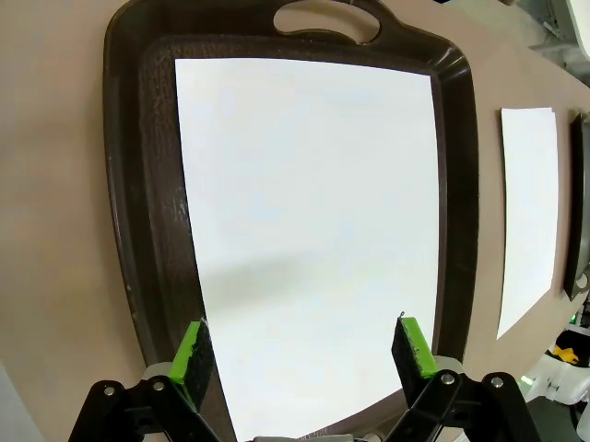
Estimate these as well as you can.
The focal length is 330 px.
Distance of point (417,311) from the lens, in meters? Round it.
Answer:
0.29m
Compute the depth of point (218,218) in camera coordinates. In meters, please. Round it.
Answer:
0.20m
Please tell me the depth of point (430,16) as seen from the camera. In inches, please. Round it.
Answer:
10in
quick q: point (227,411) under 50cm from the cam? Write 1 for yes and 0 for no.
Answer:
1
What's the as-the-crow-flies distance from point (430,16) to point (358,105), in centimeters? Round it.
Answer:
15cm
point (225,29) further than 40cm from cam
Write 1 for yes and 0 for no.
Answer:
0
